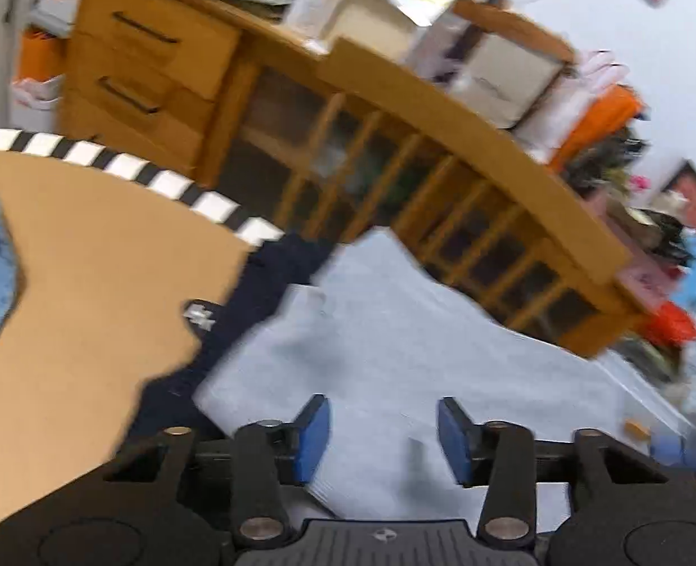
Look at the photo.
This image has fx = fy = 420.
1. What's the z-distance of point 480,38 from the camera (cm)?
About 50 centimetres from the camera.
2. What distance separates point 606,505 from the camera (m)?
Somewhere near 0.05 metres.
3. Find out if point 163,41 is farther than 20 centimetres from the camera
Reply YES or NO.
YES
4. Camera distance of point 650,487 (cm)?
It's about 6 centimetres away.
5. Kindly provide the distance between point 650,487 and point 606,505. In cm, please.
Close to 1 centimetre.
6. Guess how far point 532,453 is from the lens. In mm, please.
It's about 81 millimetres away.
